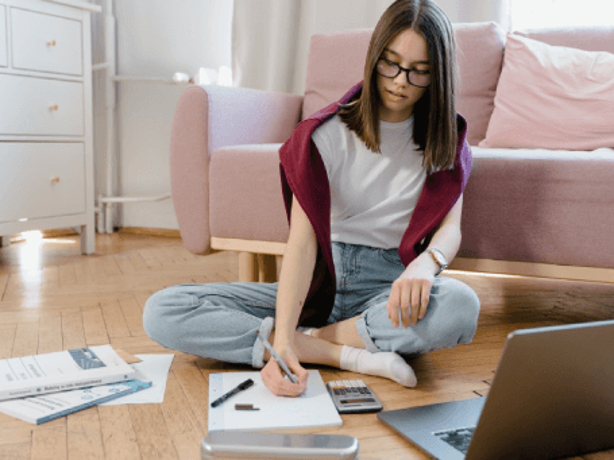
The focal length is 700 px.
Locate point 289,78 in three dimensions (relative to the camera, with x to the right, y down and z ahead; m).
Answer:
(-0.07, -0.60, 2.79)

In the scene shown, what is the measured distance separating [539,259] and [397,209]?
38 centimetres

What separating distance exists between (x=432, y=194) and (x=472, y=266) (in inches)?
13.2

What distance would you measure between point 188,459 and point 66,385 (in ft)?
1.03

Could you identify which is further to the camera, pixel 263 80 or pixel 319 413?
pixel 263 80

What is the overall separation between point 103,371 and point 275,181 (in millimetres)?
667

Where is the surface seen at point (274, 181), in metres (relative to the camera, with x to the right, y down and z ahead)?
(-0.08, -0.11, 1.67)

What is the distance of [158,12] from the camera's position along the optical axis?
120 inches

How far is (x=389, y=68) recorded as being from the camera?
1191 millimetres

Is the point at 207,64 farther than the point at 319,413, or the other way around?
the point at 207,64

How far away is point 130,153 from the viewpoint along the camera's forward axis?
126 inches

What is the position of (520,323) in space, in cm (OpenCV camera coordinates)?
(50, 22, 164)

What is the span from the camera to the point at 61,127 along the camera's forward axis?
2.50 metres

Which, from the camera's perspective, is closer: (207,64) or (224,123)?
(224,123)

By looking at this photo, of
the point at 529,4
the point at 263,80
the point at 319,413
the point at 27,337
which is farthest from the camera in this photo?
the point at 263,80

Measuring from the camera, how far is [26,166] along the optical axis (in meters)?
2.38

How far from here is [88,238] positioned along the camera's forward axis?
2621mm

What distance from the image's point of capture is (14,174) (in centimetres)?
234

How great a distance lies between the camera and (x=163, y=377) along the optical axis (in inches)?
47.9

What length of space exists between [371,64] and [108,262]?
60.6 inches

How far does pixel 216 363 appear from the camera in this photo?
1.32 m

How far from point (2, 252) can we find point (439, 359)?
6.21ft

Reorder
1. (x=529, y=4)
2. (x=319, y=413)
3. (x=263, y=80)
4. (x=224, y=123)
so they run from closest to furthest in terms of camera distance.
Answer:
(x=319, y=413), (x=224, y=123), (x=529, y=4), (x=263, y=80)
